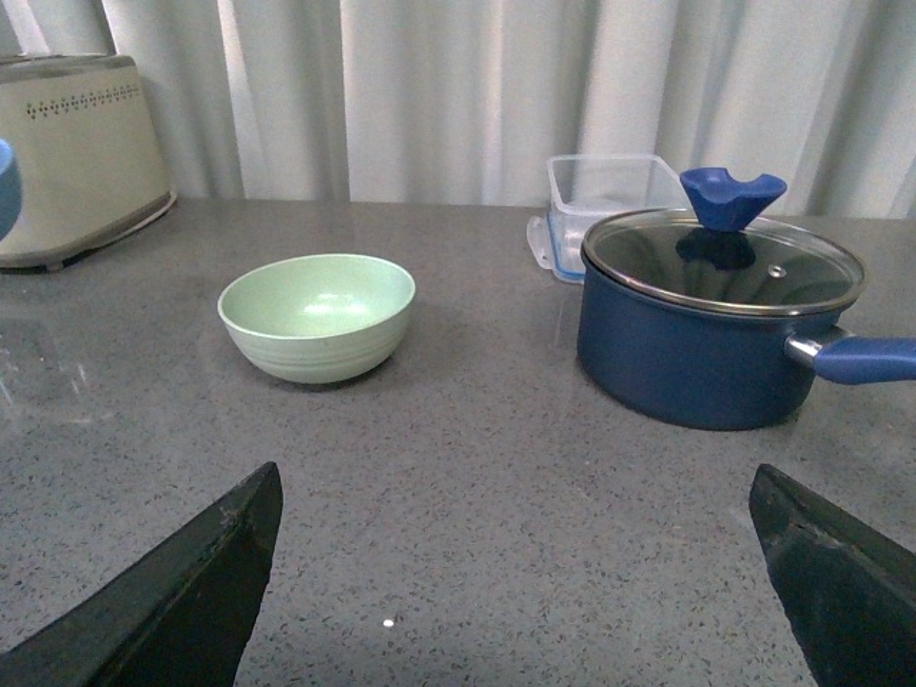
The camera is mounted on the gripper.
Q1. How far left/right must the TCP travel to sit in line with the navy saucepan?
A1. right: 127 mm

Q2. Quick one: depth of the navy saucepan?
A2. 317 mm

